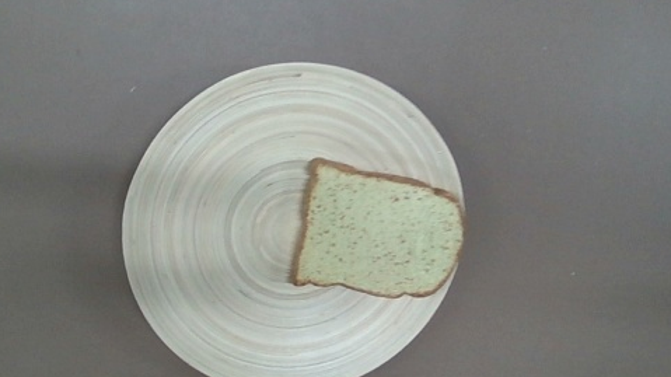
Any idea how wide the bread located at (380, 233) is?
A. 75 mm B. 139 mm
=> B
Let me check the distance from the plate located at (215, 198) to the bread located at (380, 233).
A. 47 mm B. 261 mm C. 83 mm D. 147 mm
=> D
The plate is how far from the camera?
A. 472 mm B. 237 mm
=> A
